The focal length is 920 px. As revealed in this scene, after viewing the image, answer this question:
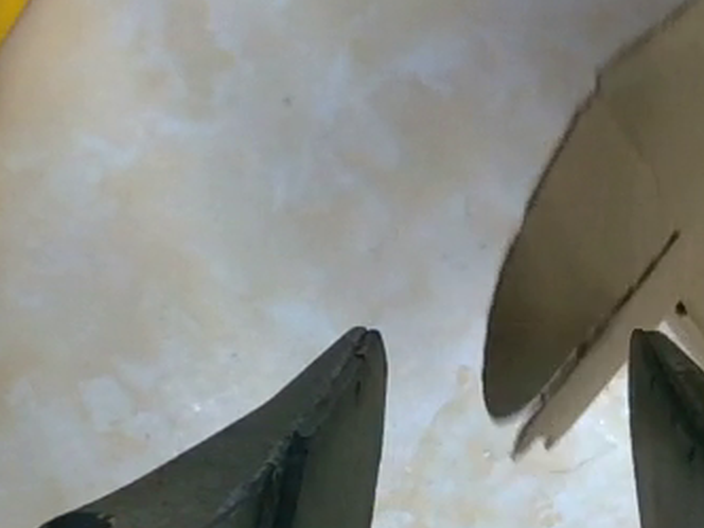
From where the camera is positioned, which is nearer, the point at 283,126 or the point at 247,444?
the point at 247,444

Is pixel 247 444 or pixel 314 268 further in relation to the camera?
pixel 314 268

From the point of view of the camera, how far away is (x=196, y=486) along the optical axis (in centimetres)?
8.9

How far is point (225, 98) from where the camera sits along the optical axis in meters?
0.282

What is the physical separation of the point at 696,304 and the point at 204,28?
170 mm

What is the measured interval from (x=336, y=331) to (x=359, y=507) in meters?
0.168

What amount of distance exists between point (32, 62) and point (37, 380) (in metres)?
0.096

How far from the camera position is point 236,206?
0.937 ft

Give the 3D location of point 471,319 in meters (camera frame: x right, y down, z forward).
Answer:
(0.037, 0.017, 0.280)

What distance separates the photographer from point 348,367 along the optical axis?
0.408 ft

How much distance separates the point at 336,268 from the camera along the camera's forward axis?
0.284 metres

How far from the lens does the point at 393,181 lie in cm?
27.8

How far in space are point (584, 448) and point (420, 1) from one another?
0.145 m

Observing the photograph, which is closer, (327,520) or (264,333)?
(327,520)

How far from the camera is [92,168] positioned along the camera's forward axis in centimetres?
29.0

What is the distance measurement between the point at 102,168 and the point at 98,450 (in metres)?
0.087

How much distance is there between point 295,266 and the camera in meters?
0.285

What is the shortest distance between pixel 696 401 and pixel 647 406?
1.4 centimetres

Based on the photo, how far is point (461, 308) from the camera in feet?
0.919

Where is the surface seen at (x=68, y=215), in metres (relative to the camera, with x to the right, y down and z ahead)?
(-0.083, -0.015, 0.293)

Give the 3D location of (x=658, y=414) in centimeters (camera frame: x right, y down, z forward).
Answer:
(3.8, 1.9, 10.9)
